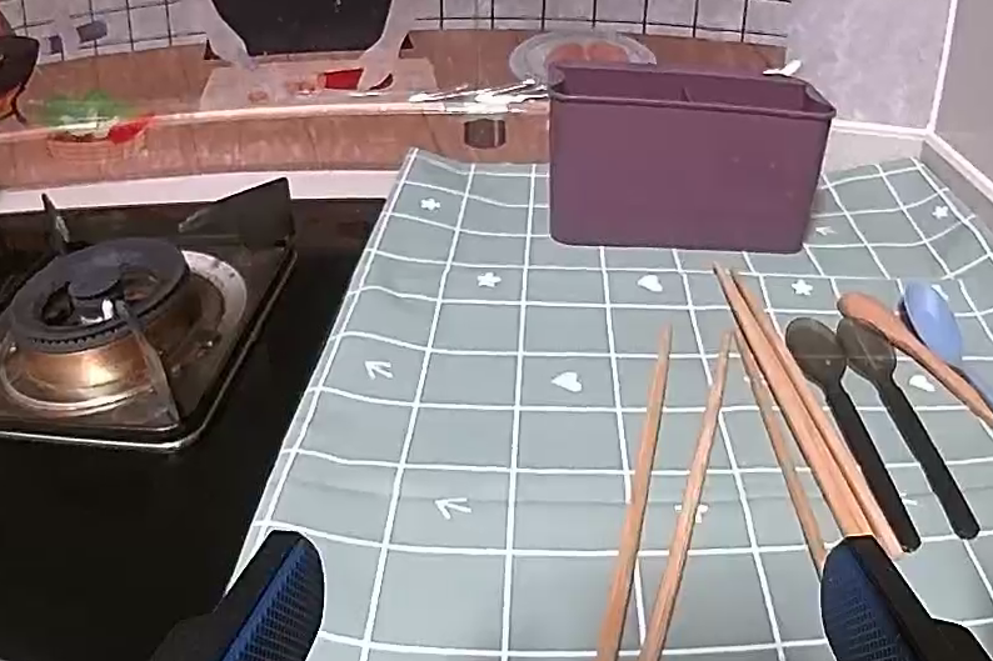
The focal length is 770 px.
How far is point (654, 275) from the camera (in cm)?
48.4
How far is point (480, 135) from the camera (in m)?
0.617
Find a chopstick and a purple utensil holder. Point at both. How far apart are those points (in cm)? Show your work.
Chopstick: pixel (660, 375), depth ≈ 39.8 cm
Purple utensil holder: pixel (660, 155), depth ≈ 48.4 cm
Offset across the image ≈ 13.7 cm
Depth offset = 48.4 − 39.8 = 8.6 cm
Total distance = √(offset across the image² + depth offset²) = √(13.7² + 8.6²) = 16.2 cm
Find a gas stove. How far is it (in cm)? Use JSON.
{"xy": [6, 437], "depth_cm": 32.0}
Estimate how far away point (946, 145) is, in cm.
59.6
